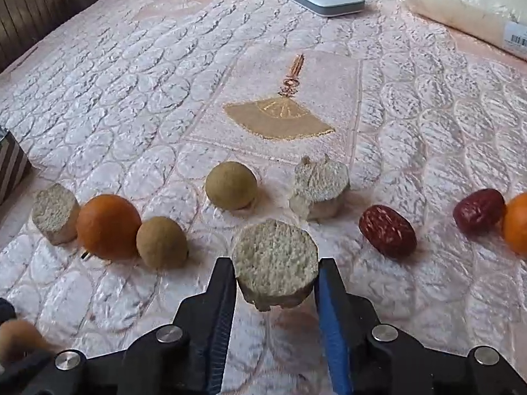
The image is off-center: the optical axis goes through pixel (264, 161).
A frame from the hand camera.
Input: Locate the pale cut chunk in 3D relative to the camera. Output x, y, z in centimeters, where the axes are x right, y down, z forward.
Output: [0.3, 2.8, 11.1]
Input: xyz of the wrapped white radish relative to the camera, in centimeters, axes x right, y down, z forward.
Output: [23.6, -13.9, 22.2]
